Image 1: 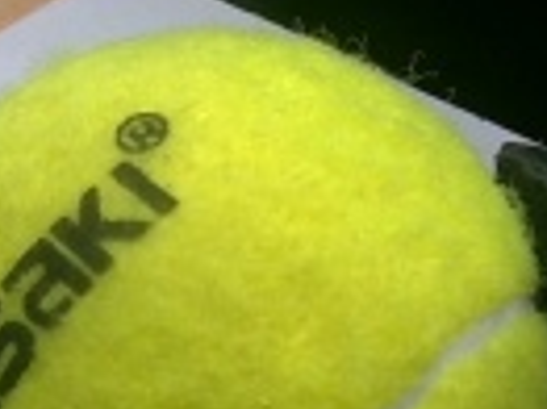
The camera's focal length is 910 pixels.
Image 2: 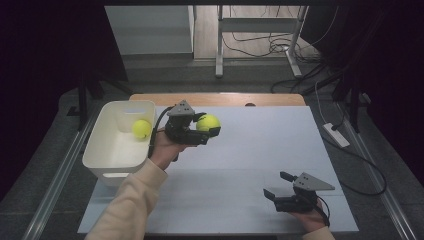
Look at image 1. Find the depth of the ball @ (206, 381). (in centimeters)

around 7.0cm

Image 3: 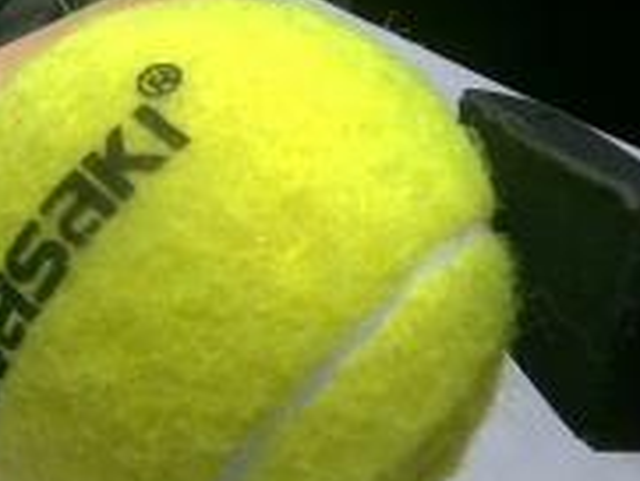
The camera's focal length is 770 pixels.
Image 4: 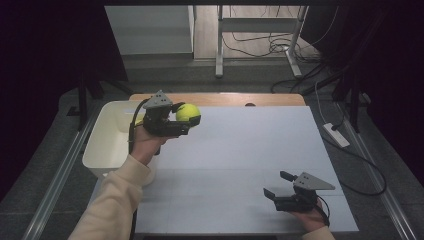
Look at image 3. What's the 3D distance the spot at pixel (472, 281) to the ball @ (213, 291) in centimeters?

around 2.8cm

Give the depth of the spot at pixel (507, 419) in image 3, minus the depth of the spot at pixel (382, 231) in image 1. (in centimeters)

31.8cm

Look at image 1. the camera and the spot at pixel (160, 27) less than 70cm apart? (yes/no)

yes

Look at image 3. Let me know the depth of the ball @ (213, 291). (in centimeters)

around 7.0cm

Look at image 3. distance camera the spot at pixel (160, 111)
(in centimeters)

around 7.4cm

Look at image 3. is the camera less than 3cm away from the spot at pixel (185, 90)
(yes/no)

no

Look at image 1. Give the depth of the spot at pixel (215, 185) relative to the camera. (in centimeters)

around 7.5cm

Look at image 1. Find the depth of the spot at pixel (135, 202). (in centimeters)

around 7.4cm

